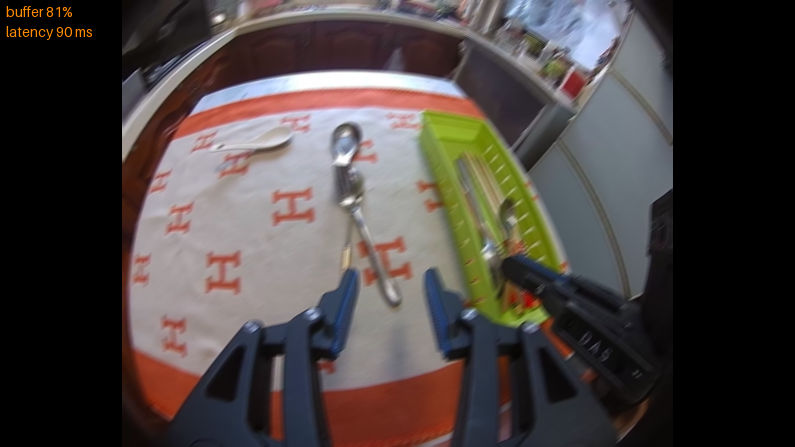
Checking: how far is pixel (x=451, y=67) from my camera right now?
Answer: Around 35.6 inches.
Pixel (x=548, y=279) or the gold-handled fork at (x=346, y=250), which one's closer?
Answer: That's pixel (x=548, y=279).
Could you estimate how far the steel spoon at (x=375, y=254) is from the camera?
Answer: It's about 8.0 inches away.
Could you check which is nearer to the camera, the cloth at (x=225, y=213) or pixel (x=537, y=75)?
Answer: The cloth at (x=225, y=213) is the nearer one.
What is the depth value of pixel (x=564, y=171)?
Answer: 19.4 inches.
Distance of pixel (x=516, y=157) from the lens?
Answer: It's roughly 26.9 inches from the lens.
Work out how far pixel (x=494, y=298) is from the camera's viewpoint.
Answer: 6.2 inches, roughly.
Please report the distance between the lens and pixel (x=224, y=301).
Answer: Looks like 5.8 inches.
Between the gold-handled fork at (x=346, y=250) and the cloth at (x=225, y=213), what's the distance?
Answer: They're about 6.1 inches apart.
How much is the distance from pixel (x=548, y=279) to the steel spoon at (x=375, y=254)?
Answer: About 6.0 inches, straight-line.
